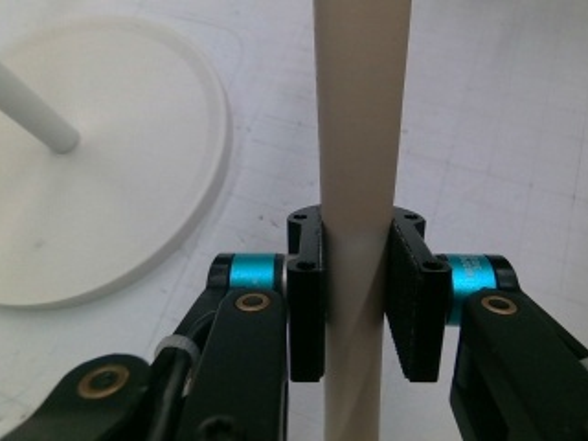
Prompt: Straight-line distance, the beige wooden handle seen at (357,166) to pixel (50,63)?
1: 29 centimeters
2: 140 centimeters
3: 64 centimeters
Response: 1: 29 centimeters

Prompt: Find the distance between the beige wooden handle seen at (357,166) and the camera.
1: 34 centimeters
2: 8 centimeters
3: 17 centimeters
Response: 2: 8 centimeters

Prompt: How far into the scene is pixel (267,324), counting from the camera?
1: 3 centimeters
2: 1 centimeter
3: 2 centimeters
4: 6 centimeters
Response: 4: 6 centimeters

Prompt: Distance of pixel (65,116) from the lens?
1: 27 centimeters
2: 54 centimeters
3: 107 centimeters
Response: 1: 27 centimeters

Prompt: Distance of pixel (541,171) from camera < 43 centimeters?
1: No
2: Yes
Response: 2: Yes

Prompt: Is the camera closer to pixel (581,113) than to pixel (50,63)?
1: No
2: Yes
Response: 2: Yes

